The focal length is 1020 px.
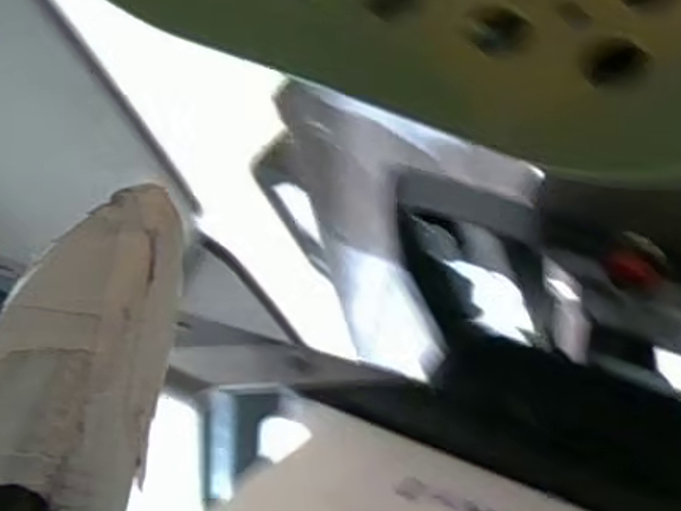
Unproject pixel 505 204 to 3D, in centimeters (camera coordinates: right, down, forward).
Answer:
(8.1, -2.5, 49.0)

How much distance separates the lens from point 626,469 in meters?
0.426

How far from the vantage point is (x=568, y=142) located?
307 millimetres

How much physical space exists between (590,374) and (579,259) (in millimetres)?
60

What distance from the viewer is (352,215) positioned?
1.923ft

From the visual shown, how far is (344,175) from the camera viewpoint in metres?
0.558

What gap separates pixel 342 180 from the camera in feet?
1.854

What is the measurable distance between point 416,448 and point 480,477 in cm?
2.9

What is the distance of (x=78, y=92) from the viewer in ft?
4.065

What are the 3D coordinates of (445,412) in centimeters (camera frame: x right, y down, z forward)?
(4.7, 6.9, 44.6)

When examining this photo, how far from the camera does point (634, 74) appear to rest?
316 mm

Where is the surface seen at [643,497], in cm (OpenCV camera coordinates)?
(12.3, 9.8, 39.9)

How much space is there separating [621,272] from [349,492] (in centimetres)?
17.1

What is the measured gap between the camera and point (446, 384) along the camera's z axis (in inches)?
19.11

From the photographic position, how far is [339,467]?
40.6cm
